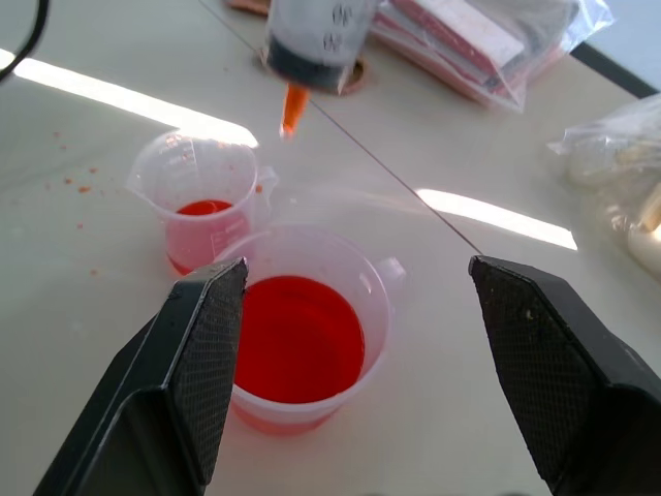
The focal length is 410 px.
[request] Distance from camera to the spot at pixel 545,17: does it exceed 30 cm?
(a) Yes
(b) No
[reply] (a) Yes
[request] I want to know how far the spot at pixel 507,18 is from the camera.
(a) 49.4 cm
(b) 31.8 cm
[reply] (a) 49.4 cm
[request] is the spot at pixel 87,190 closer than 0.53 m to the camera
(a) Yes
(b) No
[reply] (a) Yes
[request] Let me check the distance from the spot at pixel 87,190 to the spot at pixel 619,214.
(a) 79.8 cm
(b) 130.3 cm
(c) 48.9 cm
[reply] (c) 48.9 cm
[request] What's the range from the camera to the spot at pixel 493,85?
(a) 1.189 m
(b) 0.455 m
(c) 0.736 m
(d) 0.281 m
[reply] (b) 0.455 m
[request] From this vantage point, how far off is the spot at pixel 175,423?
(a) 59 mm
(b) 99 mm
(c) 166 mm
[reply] (a) 59 mm
